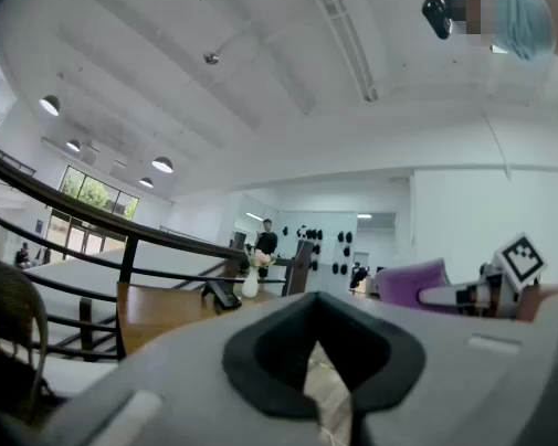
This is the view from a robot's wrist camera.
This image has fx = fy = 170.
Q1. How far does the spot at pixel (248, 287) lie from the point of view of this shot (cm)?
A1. It's roughly 135.7 cm from the lens.

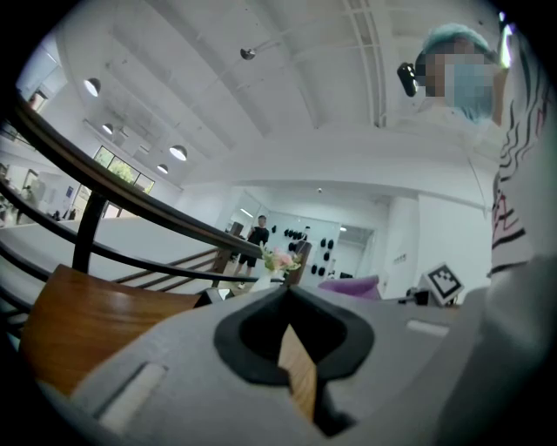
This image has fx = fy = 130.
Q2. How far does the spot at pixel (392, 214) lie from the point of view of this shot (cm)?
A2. It's roughly 337.6 cm from the lens.

